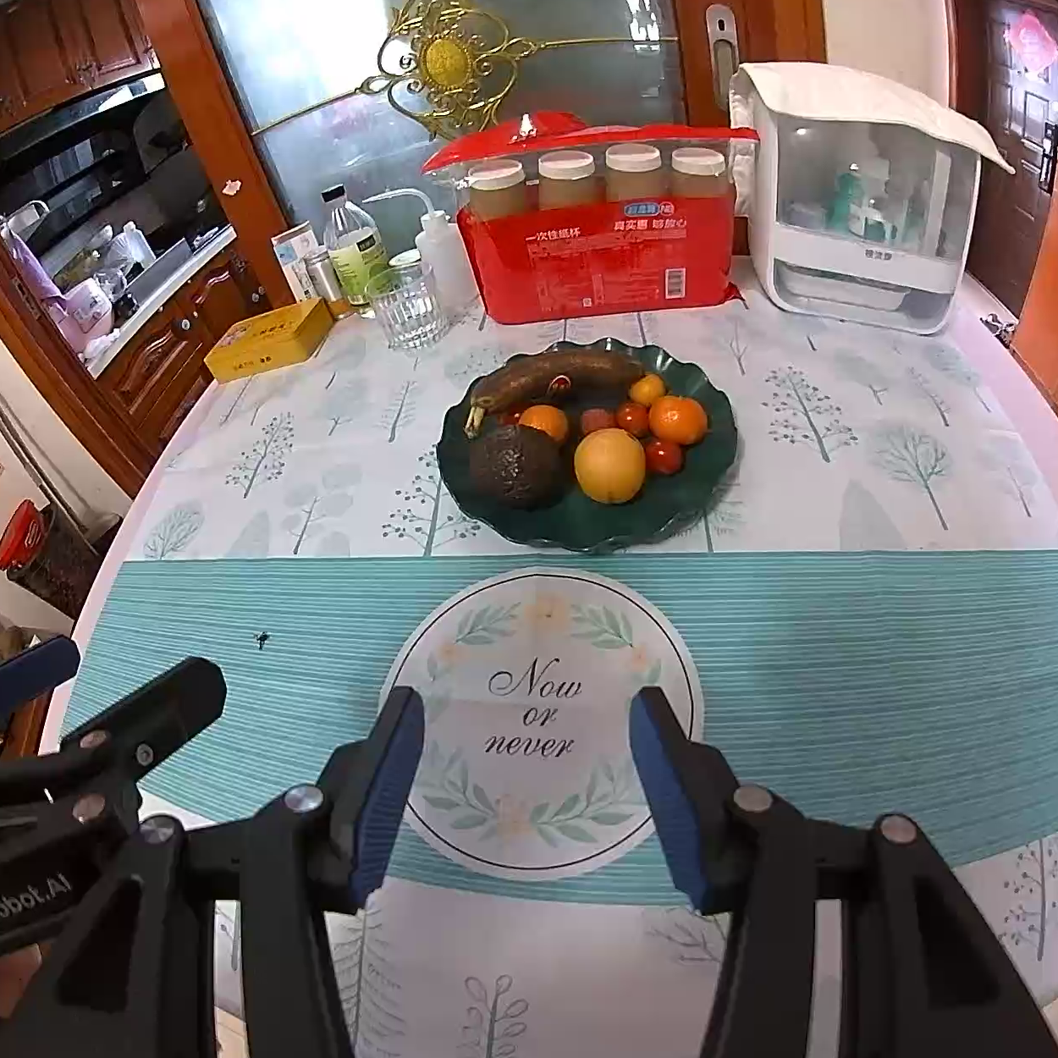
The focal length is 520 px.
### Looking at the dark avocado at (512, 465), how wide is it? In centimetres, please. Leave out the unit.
6.5

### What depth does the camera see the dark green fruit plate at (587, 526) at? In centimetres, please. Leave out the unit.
36.6

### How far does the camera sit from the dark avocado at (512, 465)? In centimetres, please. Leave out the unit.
35.2

